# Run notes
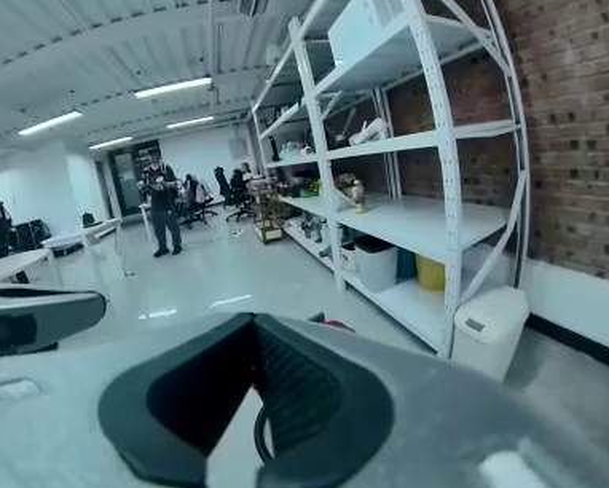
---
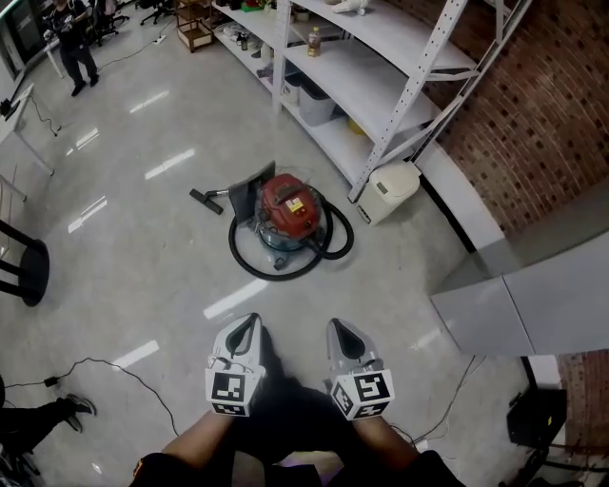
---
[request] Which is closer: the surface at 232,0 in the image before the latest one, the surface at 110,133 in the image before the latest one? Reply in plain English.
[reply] Going with the surface at 232,0 in the image before the latest one.
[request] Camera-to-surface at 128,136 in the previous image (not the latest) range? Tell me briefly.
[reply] 3.74 m.
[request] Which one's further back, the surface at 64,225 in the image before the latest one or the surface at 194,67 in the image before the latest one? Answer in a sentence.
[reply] That's the surface at 64,225 in the image before the latest one.
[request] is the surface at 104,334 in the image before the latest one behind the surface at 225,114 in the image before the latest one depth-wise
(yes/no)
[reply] no
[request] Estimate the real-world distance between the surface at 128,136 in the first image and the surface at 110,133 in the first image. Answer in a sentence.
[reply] It's about 0.44 m.
